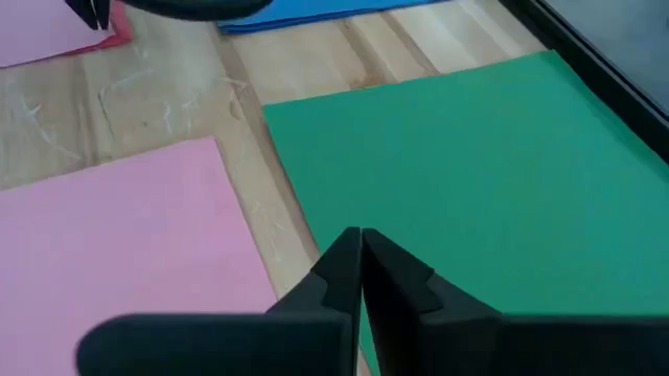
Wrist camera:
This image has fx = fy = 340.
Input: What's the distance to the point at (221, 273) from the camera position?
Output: About 7.4 inches
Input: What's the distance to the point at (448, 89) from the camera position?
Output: About 11.6 inches
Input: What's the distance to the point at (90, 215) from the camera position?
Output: About 7.6 inches
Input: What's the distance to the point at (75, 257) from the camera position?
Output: About 7.1 inches
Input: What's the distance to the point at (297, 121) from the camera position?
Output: About 9.8 inches
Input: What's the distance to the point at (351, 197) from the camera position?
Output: About 8.9 inches
